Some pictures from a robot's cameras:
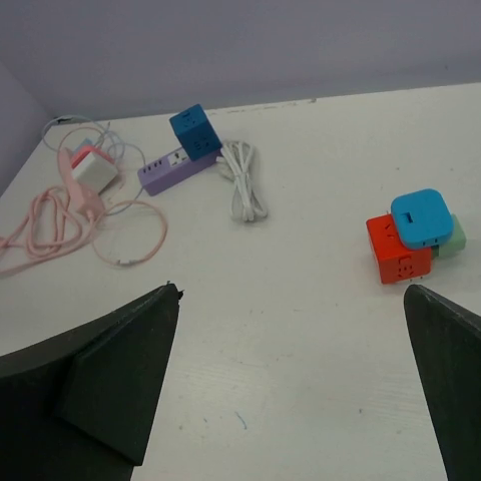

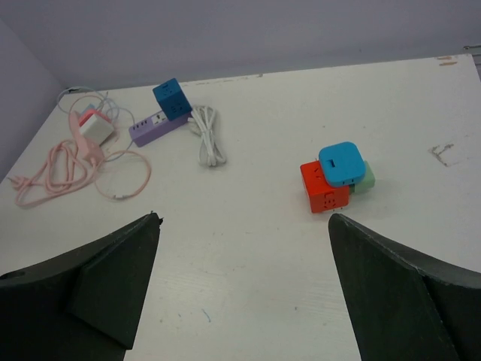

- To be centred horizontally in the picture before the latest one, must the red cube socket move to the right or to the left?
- left
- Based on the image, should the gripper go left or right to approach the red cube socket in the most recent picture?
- right
